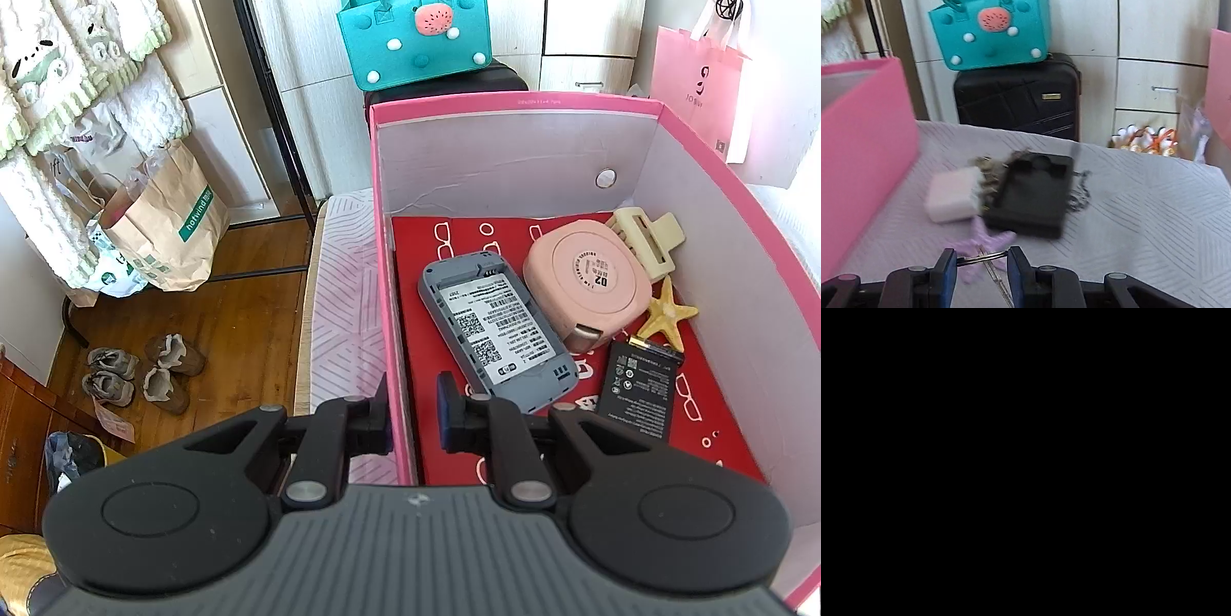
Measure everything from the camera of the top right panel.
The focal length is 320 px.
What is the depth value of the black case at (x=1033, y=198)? The black case at (x=1033, y=198) sits 26.1 centimetres from the camera.
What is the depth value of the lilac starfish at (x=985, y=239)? The lilac starfish at (x=985, y=239) sits 24.0 centimetres from the camera.
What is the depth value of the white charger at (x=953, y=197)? The white charger at (x=953, y=197) sits 25.7 centimetres from the camera.
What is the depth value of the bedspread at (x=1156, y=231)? The bedspread at (x=1156, y=231) sits 22.7 centimetres from the camera.
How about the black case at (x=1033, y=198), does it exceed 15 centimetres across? no
